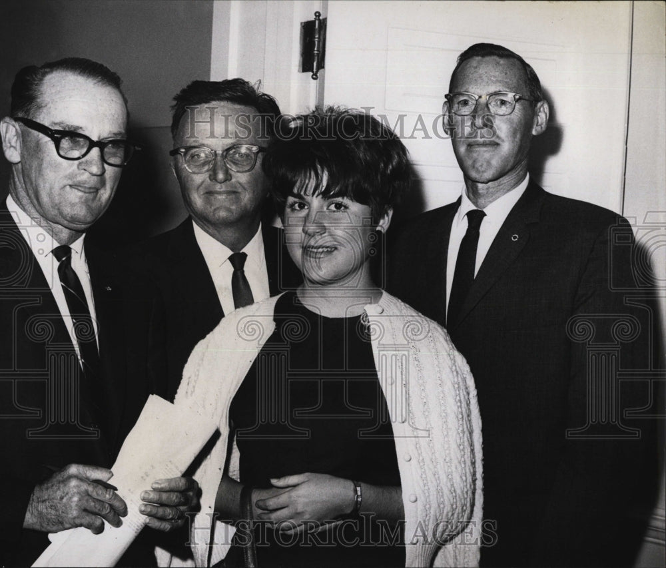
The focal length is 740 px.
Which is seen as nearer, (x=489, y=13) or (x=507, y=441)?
(x=507, y=441)

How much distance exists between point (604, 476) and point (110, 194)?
113cm

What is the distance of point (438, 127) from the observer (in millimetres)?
1683

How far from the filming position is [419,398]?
1.40m

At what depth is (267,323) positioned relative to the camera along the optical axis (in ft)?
4.83

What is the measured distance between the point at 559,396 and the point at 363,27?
37.9 inches

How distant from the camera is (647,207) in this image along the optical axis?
1.72m

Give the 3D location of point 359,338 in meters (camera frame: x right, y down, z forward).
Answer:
(0.05, 0.11, 1.43)

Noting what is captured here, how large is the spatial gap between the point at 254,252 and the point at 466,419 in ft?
1.81

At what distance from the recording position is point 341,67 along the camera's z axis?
1765mm

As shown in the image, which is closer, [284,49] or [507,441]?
[507,441]

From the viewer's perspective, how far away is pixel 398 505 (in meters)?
1.37

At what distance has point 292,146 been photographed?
1.47m

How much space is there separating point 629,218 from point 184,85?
105 centimetres

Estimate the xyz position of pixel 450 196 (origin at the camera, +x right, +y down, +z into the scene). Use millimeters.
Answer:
(274, -205, 1718)

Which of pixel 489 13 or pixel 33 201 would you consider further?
pixel 489 13

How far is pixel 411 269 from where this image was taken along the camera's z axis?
157 centimetres

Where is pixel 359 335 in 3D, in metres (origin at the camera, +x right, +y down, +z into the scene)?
(0.05, 0.10, 1.43)

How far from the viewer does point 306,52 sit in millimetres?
1804

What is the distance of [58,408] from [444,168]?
38.3 inches

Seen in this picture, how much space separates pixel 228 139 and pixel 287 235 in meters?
0.24
